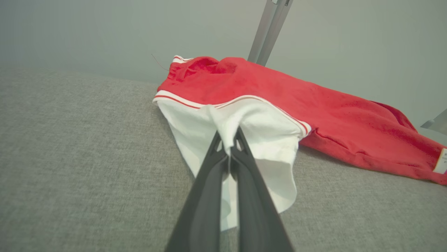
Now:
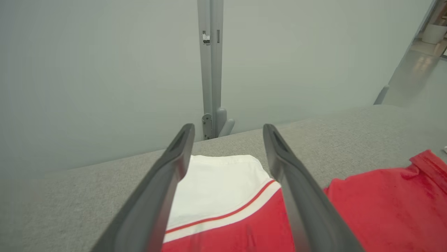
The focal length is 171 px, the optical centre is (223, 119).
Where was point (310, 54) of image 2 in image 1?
[374, 57]
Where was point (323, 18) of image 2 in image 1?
[404, 22]
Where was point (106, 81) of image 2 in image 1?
[157, 10]
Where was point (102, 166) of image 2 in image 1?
[138, 81]
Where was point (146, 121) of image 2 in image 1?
hidden
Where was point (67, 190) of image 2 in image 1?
[98, 89]
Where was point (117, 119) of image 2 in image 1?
[153, 57]
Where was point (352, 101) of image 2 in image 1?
hidden
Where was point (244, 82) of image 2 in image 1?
[293, 64]
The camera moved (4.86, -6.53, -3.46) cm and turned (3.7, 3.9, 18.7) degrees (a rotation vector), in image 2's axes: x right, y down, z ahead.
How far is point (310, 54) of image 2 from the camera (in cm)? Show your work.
Same point in image 1: (374, 57)
Lens distortion: too large to triangulate
Estimated depth ≈ 61.4 cm
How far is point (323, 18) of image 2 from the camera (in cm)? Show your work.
Same point in image 1: (404, 22)
Lens distortion: too large to triangulate
Estimated depth ≈ 55.1 cm
